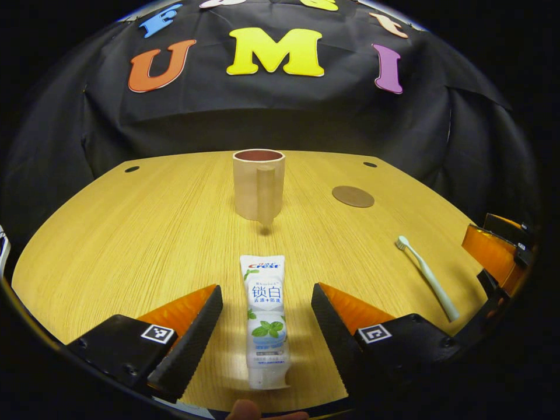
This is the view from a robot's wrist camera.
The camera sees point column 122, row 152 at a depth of 50.8 cm.
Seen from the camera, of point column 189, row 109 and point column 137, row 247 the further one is point column 189, row 109.
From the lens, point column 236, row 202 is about 25.7 cm away.
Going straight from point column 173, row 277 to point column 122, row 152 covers 71.1 cm.
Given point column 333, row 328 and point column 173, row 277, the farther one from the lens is point column 173, row 277.
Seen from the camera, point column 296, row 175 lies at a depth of 40.7 cm.
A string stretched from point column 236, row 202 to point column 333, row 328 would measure 21.4 cm.
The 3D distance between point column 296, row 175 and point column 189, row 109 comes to 45.8 cm.
